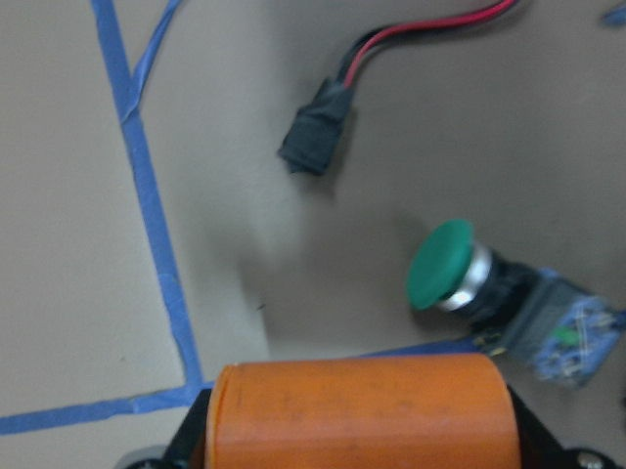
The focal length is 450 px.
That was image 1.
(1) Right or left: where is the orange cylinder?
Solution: Right
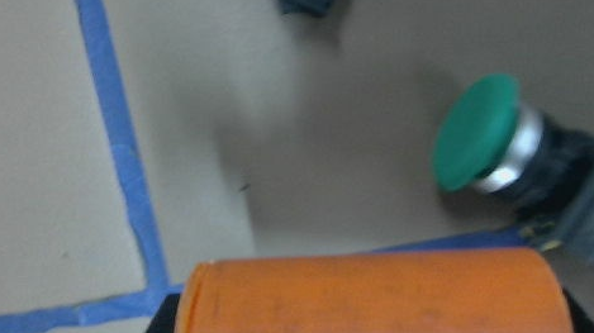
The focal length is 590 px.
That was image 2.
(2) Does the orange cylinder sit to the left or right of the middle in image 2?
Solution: Right
